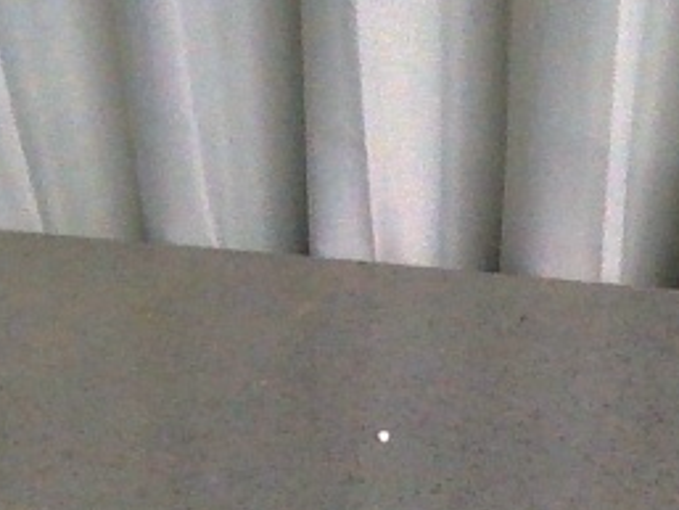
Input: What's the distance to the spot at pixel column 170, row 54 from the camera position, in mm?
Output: About 700 millimeters.
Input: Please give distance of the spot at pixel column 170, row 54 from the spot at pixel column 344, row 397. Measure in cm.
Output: About 25.9 centimeters.
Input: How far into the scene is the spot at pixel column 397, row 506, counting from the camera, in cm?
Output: About 49.0 centimeters.
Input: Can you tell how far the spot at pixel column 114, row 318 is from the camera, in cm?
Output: About 68.3 centimeters.
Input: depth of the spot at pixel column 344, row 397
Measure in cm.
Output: About 58.3 centimeters.
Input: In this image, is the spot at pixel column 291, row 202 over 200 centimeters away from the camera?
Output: No.
